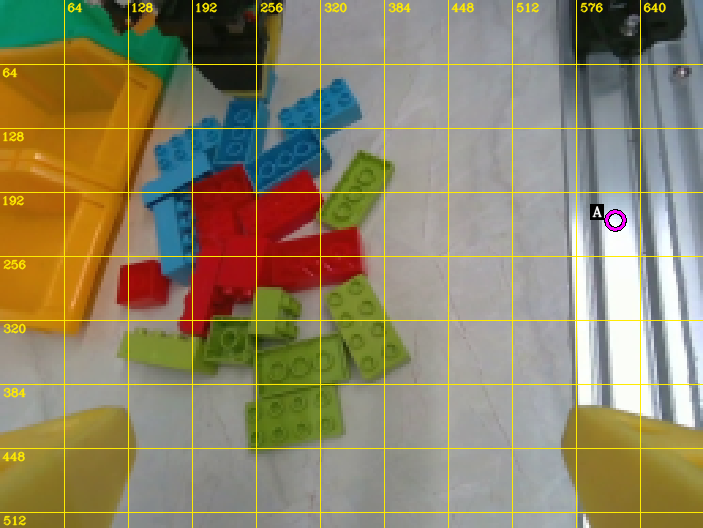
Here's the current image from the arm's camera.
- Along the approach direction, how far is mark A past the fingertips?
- 19.5 cm
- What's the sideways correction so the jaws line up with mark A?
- right by 17.6 cm
